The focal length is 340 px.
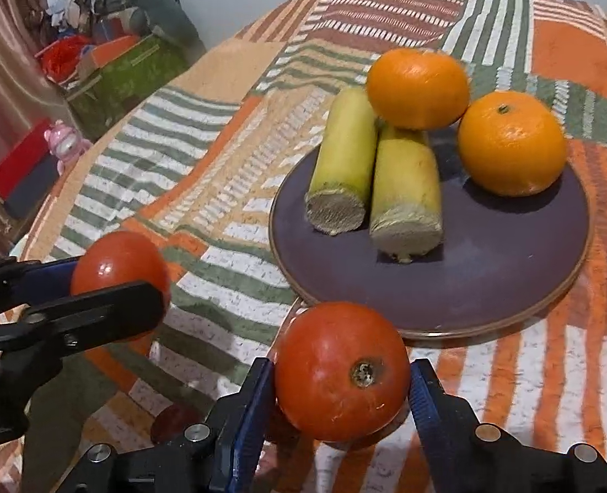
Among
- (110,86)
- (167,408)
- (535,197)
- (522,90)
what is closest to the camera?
(167,408)

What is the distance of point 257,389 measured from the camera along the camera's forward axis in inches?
3.75

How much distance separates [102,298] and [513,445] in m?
0.124

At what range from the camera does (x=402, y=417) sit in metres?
0.117

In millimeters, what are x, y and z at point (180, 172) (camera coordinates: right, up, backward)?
(-126, 76, -326)

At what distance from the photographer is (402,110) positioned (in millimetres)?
179

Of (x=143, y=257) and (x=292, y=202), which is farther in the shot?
(x=292, y=202)

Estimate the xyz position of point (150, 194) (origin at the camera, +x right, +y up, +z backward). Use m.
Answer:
(-0.148, 0.053, -0.304)

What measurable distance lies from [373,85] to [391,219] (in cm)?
9.1

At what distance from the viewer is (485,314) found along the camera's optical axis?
0.130 metres

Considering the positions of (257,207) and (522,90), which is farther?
(522,90)

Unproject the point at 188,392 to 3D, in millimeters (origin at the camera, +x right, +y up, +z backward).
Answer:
(-60, -72, -154)

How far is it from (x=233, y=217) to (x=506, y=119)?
0.185m

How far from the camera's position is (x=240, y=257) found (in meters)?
0.208

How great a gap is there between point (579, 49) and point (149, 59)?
152.1 centimetres

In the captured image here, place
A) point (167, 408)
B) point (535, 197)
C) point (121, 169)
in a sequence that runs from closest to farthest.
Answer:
point (167, 408) < point (535, 197) < point (121, 169)

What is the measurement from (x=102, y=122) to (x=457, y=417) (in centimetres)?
169.0

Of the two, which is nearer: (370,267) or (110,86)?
(370,267)

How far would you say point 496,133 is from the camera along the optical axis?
153 mm

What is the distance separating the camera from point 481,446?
60 mm

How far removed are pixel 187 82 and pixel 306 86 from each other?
0.169 meters

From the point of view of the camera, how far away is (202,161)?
0.325 metres

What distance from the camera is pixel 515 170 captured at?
0.498ft
